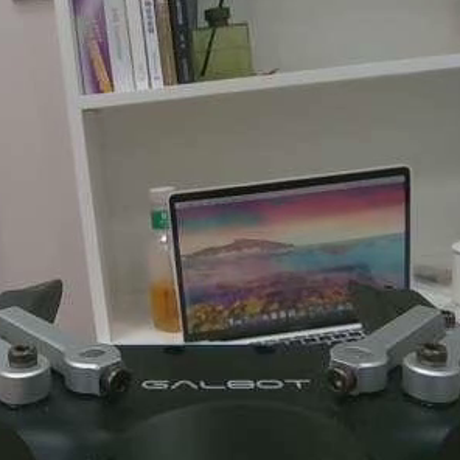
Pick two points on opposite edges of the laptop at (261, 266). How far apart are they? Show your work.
Physical span: about 29.7 cm
Opposite edges: (177, 276), (409, 250)
Span in pixels = sqrt((409 - 177)^2 + (276 - 250)^2) = 233 px
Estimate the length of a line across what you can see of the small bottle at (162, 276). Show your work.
Physical span: about 20.2 cm
Opposite edges: (159, 188), (165, 330)
Span in pixels = sqrt((165 - 159)^2 + (330 - 188)^2) = 142 px
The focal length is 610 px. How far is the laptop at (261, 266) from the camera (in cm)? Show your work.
Depth = focal length * physical span / span in pixels = 610 * 29.7 / 233 = 77.8 cm
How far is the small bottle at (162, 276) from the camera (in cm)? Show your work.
Depth = focal length * physical span / span in pixels = 610 * 20.2 / 142 = 86.8 cm
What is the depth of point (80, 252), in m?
1.09
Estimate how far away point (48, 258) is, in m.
1.09
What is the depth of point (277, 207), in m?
0.74
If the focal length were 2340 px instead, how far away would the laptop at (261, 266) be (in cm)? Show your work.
Depth = focal length * physical span / span in pixels = 2340 * 29.7 / 233 = 298.3 cm
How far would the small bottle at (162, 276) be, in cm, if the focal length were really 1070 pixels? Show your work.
Depth = focal length * physical span / span in pixels = 1070 * 20.2 / 142 = 152.2 cm
